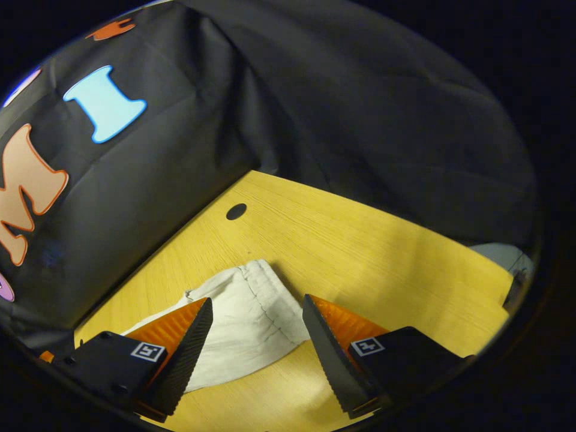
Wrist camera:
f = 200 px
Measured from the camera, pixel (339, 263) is 24.8 cm away.
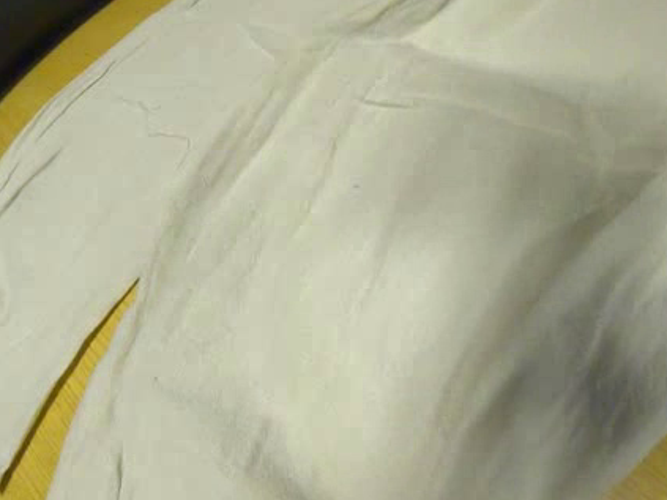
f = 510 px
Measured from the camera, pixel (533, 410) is 11.8 cm away.
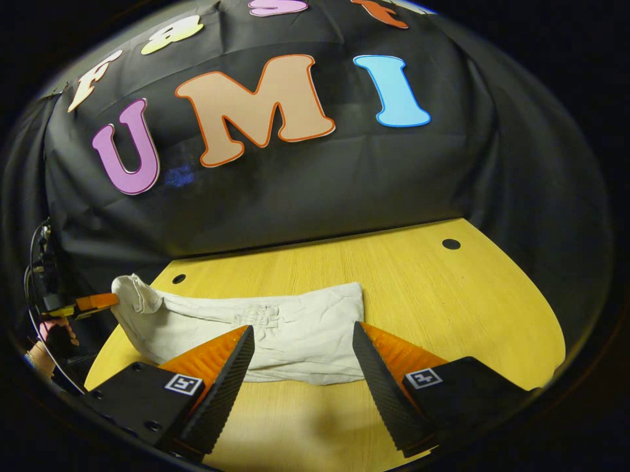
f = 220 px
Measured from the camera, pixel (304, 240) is 65.7 cm away.
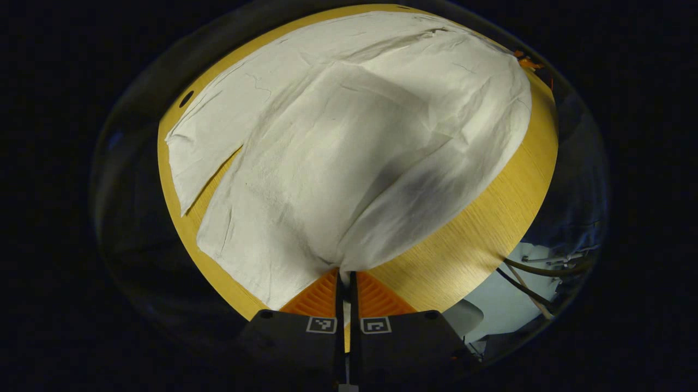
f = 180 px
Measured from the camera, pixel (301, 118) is 13.7 cm away.
